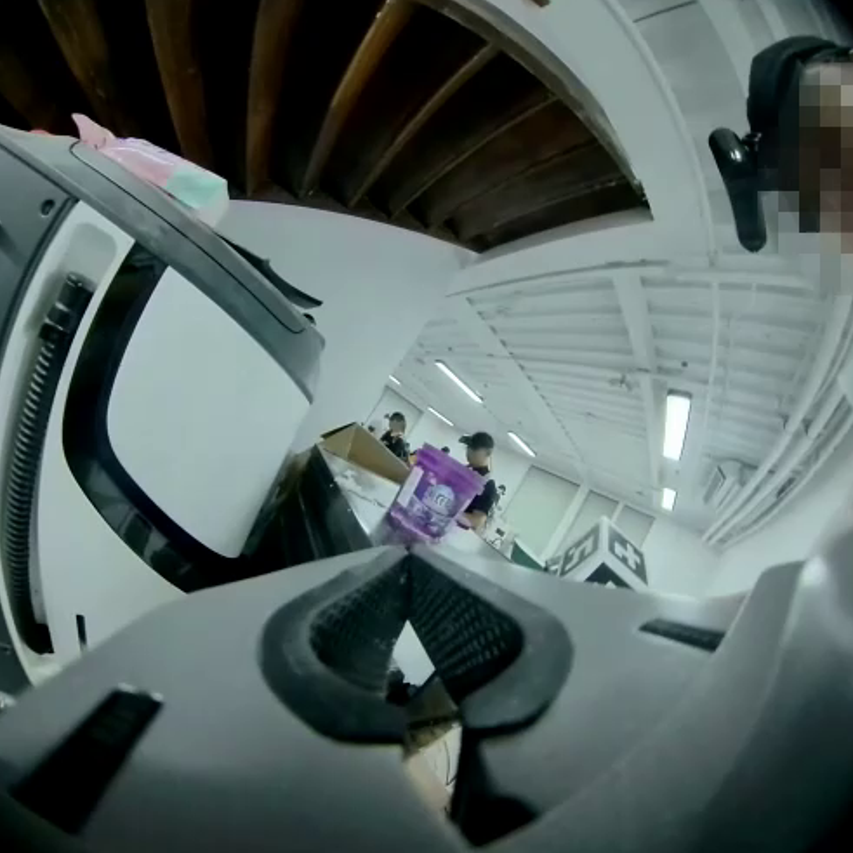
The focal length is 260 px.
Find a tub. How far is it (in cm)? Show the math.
Location: (438, 494)
Edges: (407, 483), (456, 515)
Size in the image = sqrt((456 - 407)^2 + (515 - 483)^2) = 59 px
True size: about 11.9 cm
Depth = focal length * true size / size in the image = 260 * 11.9 / 59 = 52.4 cm
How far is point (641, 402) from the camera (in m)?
2.165
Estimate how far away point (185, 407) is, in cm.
21.4
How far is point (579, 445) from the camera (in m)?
4.048
